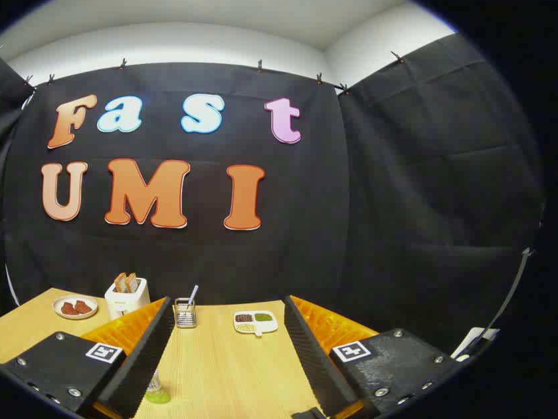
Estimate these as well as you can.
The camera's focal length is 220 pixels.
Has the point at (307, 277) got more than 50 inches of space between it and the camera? No
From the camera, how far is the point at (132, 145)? ~0.724 metres
